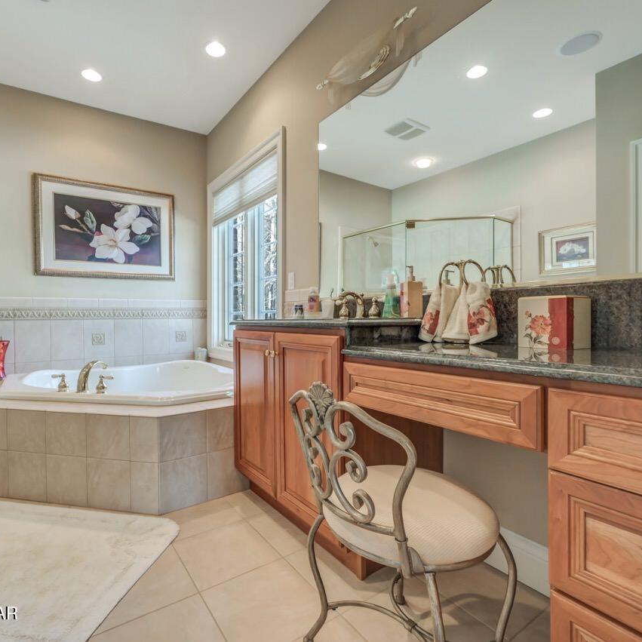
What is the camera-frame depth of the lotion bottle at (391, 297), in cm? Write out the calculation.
Opposite edges: (393, 271), (390, 317)
Physical size across the line of sight ≈ 20.2 cm
Size in the image = sqrt((393 - 390)^2 + (317 - 271)^2) = 46 px
Focal length ≈ 380 px
Distance = focal length * physical size / size in the image = 380 * 20.2 / 46 = 166.9 cm
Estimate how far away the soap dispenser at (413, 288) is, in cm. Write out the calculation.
Opposite edges: (412, 266), (412, 318)
Physical size across the line of sight ≈ 21.3 cm
Size in the image = 318 - 266 = 52 px
Distance = focal length * physical size / size in the image = 380 * 21.3 / 52 = 155.7 cm
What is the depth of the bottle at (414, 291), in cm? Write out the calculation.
Opposite edges: (412, 266), (411, 318)
Physical size across the line of sight ≈ 21.3 cm
Size in the image = sqrt((412 - 411)^2 + (318 - 266)^2) = 52 px
Distance = focal length * physical size / size in the image = 380 * 21.3 / 52 = 155.7 cm
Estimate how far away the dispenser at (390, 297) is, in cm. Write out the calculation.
Opposite edges: (393, 271), (390, 318)
Physical size across the line of sight ≈ 20.4 cm
Size in the image = sqrt((393 - 390)^2 + (318 - 271)^2) = 47 px
Distance = focal length * physical size / size in the image = 380 * 20.4 / 47 = 164.9 cm
